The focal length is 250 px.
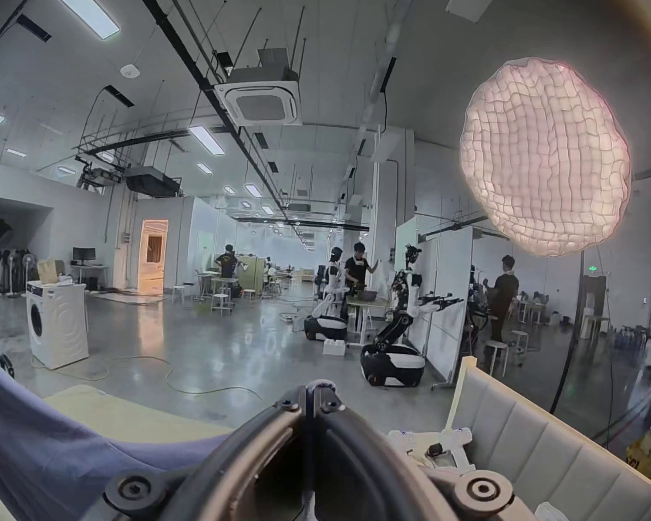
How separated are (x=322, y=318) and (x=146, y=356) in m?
2.68

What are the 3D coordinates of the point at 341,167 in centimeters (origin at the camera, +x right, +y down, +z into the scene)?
(52.0, -299.3, 762.4)

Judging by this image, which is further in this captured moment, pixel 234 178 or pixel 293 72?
pixel 234 178

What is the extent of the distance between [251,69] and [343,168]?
5.44m

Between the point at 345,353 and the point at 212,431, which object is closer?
the point at 212,431

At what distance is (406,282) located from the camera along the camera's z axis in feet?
8.20

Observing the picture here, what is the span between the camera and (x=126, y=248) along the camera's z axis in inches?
226.34

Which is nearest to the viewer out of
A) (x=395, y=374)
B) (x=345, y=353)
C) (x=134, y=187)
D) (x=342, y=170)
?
(x=395, y=374)

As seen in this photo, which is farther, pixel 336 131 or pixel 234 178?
pixel 234 178

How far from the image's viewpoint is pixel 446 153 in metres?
6.42

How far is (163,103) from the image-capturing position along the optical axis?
4475mm

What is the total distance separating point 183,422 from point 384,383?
2.09m

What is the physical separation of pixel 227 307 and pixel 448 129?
23.295 feet

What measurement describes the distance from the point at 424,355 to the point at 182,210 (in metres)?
6.90

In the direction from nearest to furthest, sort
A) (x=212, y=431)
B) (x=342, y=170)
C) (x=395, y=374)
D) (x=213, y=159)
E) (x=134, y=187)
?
(x=212, y=431) → (x=395, y=374) → (x=134, y=187) → (x=213, y=159) → (x=342, y=170)

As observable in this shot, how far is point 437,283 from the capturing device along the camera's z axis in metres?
3.10

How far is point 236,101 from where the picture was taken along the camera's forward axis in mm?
2644

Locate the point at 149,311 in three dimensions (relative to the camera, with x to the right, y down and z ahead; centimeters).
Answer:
(-369.6, 101.2, 424.9)

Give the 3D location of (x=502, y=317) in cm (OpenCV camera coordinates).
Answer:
(281.1, 82.9, 320.6)

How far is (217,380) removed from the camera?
83.86 inches

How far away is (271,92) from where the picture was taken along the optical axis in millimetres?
2523

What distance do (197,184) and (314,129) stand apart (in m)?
3.92

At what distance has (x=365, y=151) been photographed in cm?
662.6
